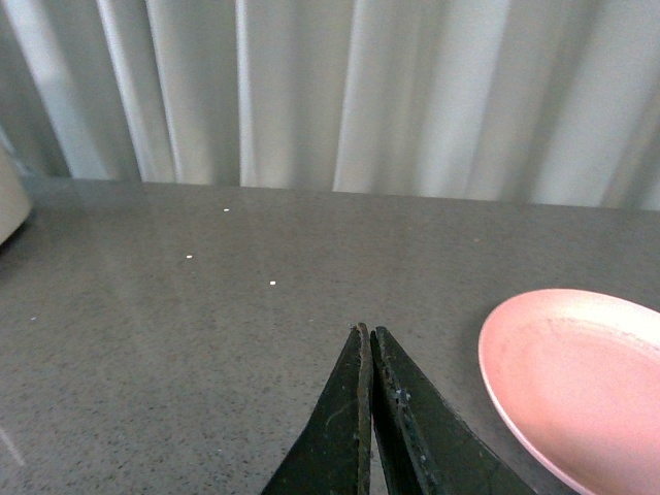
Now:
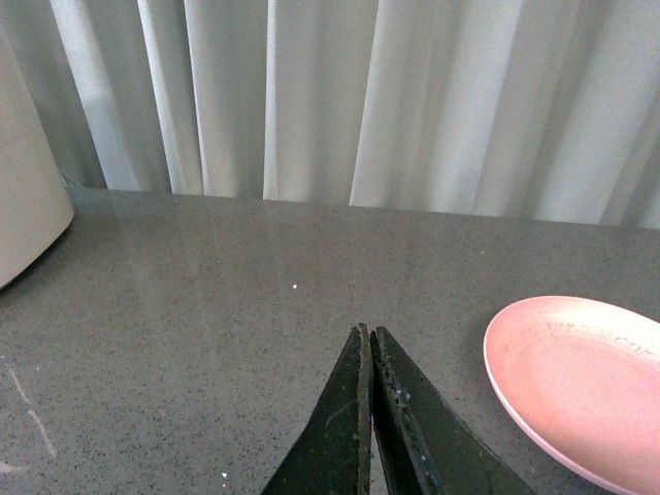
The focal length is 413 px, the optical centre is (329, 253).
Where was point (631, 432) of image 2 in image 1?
[643, 443]
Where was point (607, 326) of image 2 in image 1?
[613, 320]
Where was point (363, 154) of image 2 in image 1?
[346, 135]
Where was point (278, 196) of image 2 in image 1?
[257, 182]
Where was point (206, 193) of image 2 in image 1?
[179, 179]
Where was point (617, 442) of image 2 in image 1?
[628, 456]
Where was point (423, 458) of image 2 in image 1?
on the gripper
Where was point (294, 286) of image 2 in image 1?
[272, 282]
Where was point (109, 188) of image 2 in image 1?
[73, 175]
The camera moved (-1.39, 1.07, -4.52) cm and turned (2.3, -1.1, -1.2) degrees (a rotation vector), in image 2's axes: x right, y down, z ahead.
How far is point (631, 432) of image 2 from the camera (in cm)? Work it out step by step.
In image 1: (643, 443)
Lens distortion: small
With the camera's turn undone = (643, 443) rotated by (-2.3, 1.1, 1.2) degrees = (658, 473)
Parallax in y = 473 - 432 = 41 px
Pixels from centre = 473 - 253 = 220 px
Depth = (focal length * move down - pixels from centre * move ahead) / parallax = (413 * 1.07 - 220 * (-4.52)) / 41 = (441.91 - (-994.4)) / 41 = 1436.31 / 41 = 35.0 cm
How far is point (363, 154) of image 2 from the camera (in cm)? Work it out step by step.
In image 1: (346, 135)
Lens distortion: small
With the camera's turn undone = (346, 135) rotated by (-2.3, 1.1, 1.2) degrees = (356, 153)
Parallax in x = 356 - 363 = -7 px, too small to triangulate
Depth by eye ≈ 65.9 cm
